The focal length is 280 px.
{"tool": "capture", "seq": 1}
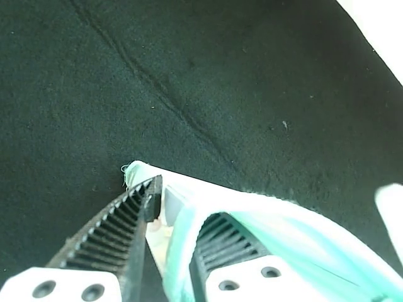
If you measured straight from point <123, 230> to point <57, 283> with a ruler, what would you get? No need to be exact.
3 cm.
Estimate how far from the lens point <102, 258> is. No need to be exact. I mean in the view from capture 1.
9 cm.
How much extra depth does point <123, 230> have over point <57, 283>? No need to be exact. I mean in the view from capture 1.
3 cm.
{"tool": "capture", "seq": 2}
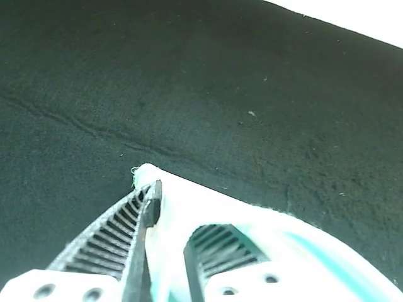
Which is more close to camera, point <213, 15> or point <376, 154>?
Point <376, 154>.
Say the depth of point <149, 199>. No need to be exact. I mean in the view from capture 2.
12 cm.
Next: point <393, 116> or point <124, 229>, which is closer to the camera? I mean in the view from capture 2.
Point <124, 229>.
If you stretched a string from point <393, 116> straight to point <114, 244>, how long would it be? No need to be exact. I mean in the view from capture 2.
26 cm.
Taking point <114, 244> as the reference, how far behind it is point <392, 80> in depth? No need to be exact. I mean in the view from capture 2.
17 cm.
